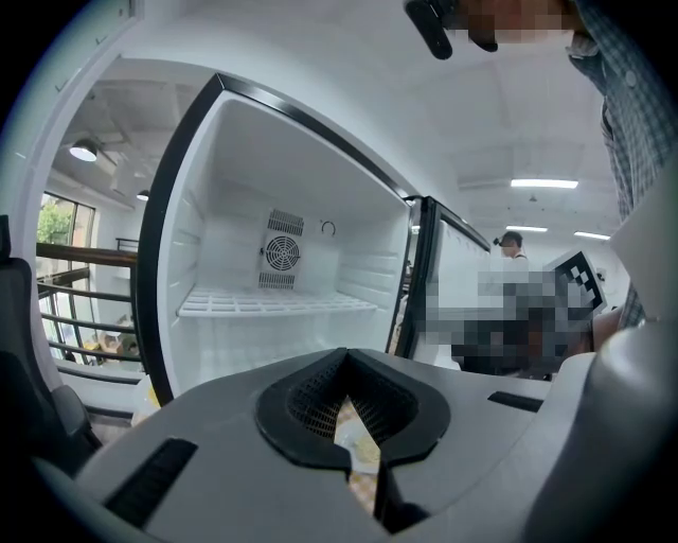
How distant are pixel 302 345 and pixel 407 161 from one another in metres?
2.132

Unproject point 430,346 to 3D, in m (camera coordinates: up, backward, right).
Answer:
(-0.163, -0.301, 0.187)

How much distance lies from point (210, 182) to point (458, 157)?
387.5 cm

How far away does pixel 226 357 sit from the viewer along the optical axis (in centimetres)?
28.3

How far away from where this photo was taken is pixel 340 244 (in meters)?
0.472

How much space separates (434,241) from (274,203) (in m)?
0.365

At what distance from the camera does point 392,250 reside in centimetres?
35.2

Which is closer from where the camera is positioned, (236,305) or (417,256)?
(236,305)

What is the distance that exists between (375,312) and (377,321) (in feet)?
0.074

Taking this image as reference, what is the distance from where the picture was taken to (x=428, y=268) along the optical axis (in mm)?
307

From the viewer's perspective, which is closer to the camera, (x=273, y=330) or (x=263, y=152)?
(x=263, y=152)

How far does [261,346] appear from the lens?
0.351 metres

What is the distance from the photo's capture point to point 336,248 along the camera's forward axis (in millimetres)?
472

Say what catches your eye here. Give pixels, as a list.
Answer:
- bare white wire shelf (278, 304)

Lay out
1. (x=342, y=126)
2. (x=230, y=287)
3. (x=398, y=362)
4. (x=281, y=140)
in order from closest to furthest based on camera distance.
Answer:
(x=398, y=362), (x=281, y=140), (x=230, y=287), (x=342, y=126)

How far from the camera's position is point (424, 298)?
310 mm

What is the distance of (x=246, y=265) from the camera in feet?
1.043

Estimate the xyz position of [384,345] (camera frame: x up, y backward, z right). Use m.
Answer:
(-0.171, -0.341, 0.093)
